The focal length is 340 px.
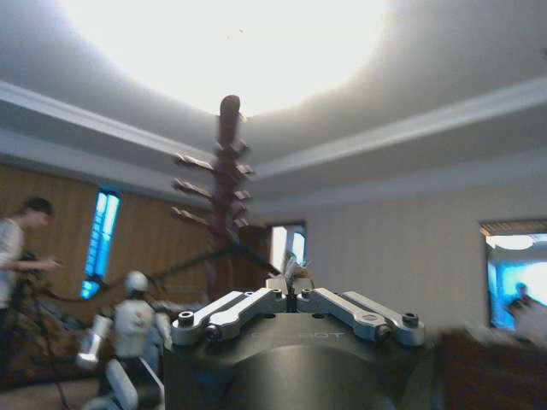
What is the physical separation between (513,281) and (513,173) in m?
0.991

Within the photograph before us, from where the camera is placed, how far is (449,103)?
8.294 ft

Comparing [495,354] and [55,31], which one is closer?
[55,31]

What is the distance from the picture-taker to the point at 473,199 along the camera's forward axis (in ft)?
10.812

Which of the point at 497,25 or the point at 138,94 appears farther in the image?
the point at 138,94

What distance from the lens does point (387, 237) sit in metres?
3.931

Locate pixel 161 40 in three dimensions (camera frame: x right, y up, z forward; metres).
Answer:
(-0.676, 1.045, 2.074)

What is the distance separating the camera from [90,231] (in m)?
4.574

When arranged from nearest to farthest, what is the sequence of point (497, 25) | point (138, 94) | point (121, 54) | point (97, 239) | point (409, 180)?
point (497, 25) < point (121, 54) < point (138, 94) < point (409, 180) < point (97, 239)

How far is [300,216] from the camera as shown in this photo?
510.6 centimetres

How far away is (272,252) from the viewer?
5.511 meters

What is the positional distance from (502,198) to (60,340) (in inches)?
172.88

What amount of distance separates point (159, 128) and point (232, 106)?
2568mm

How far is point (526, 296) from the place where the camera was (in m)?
2.787

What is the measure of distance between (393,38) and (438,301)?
2613mm

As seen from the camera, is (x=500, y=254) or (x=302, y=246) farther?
(x=302, y=246)

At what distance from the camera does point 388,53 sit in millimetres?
2030

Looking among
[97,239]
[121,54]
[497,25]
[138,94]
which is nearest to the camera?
[497,25]

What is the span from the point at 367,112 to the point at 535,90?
1.102m

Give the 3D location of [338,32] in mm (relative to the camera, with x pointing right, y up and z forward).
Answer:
(391, 996, 1891)

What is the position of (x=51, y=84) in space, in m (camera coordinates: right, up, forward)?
(-1.773, 1.007, 2.698)

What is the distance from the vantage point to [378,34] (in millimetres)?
1885

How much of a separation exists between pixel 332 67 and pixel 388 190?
87.24 inches
